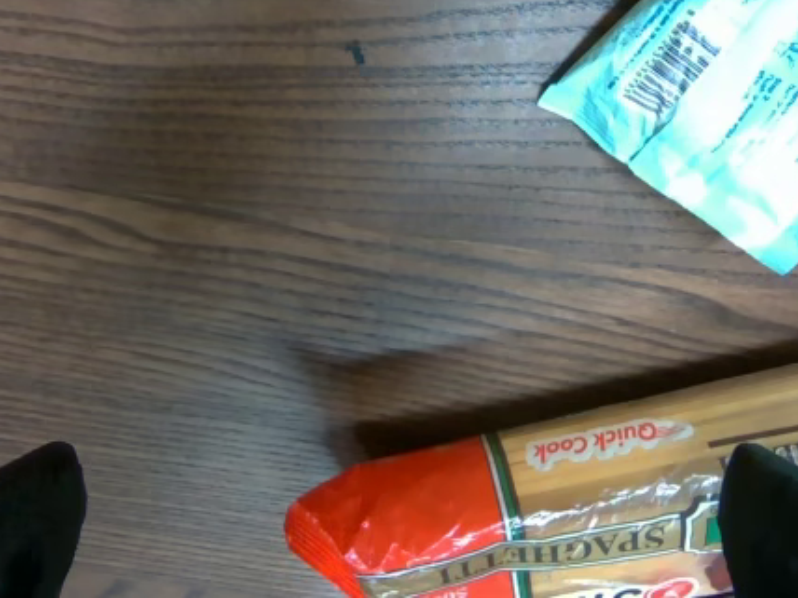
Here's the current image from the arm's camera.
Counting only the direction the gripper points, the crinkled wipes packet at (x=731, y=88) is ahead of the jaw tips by 3.6 in.
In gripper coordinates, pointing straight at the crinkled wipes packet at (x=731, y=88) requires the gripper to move up.
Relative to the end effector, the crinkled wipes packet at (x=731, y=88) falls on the right.
